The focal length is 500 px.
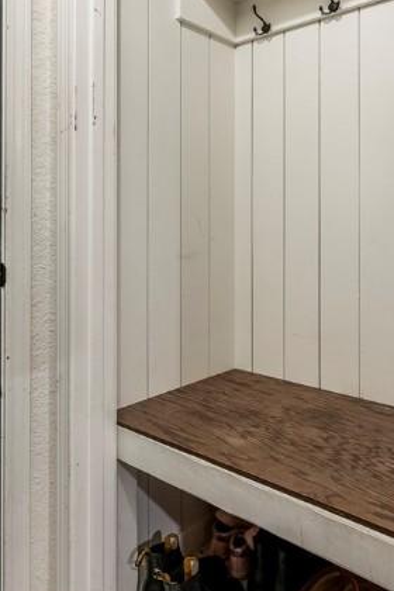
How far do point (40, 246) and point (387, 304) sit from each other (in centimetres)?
91

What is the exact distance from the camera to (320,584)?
1393mm

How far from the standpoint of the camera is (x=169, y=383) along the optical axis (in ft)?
4.94

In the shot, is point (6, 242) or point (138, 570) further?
point (138, 570)

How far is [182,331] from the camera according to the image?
1.52 m

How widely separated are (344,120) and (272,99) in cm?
27

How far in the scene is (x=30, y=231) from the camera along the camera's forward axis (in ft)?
3.94

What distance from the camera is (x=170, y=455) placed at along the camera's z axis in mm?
1212

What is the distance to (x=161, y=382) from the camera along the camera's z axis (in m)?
1.48

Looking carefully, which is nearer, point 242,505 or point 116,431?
point 242,505

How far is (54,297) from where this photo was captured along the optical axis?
1238 millimetres

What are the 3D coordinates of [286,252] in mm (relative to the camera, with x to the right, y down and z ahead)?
(282, -139, 1537)

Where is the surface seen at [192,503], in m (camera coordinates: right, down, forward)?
(-0.01, 0.62, 1.65)

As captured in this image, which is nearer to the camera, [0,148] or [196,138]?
[0,148]

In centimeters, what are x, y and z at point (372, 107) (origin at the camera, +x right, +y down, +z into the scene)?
(48, -52, 128)

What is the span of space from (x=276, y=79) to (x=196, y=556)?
1.40m

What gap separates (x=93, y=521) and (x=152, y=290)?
0.57 m

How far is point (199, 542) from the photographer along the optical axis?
1.68 m

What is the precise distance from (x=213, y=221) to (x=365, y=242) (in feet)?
1.60

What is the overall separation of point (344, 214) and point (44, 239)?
0.81 metres

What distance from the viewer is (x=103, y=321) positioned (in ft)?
4.09
